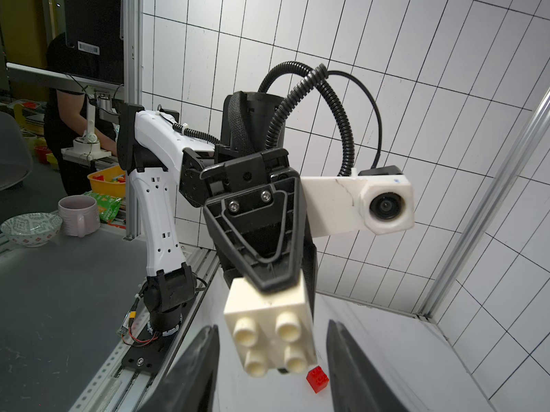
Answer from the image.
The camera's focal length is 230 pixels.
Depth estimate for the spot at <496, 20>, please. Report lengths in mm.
Approximately 538 mm.
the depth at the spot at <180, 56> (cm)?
Approximately 58.1 cm.
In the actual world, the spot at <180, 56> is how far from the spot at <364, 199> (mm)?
Approximately 621 mm.
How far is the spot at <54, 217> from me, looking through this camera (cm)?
Approximately 66.3 cm.
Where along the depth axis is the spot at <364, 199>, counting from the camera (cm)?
Approximately 16.6 cm.
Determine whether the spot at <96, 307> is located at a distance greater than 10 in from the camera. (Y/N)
Y.
